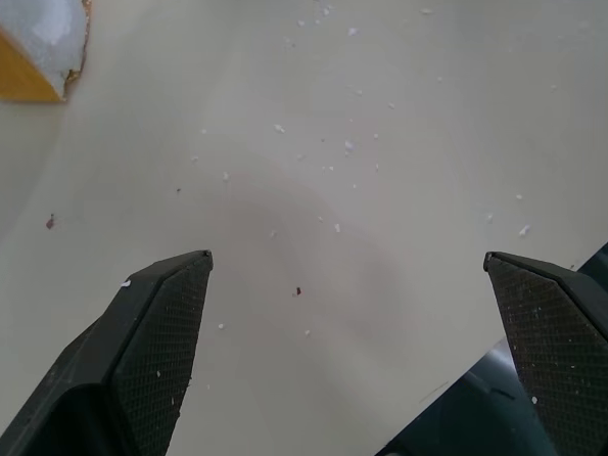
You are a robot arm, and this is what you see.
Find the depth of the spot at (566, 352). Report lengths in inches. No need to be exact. 3 in.
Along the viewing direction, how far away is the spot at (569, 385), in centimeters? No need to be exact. 7 cm.
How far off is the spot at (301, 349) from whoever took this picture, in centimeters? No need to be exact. 18 cm.
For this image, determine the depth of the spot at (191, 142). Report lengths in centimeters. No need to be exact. 21 cm.
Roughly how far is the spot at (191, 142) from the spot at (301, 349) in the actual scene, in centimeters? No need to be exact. 12 cm.
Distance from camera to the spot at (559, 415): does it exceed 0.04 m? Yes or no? Yes.
